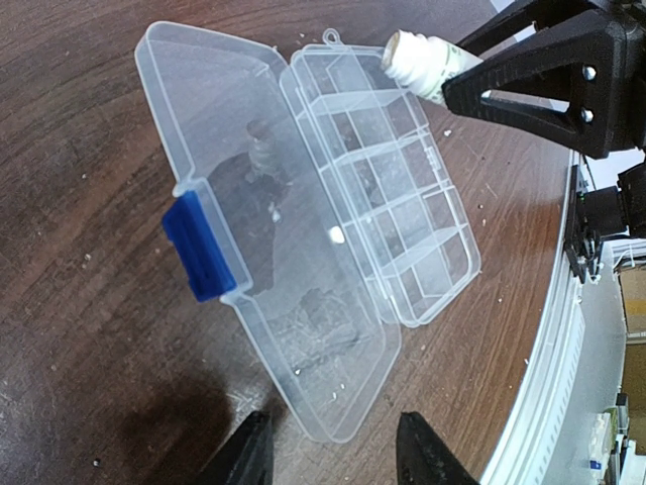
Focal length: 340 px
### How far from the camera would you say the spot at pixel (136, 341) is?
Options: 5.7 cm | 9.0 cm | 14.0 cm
9.0 cm

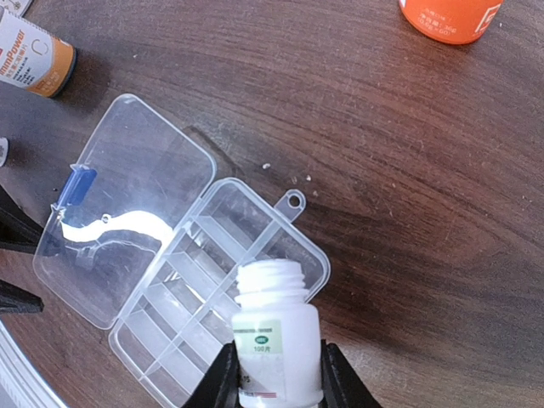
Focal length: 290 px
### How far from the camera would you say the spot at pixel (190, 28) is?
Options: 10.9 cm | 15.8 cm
15.8 cm

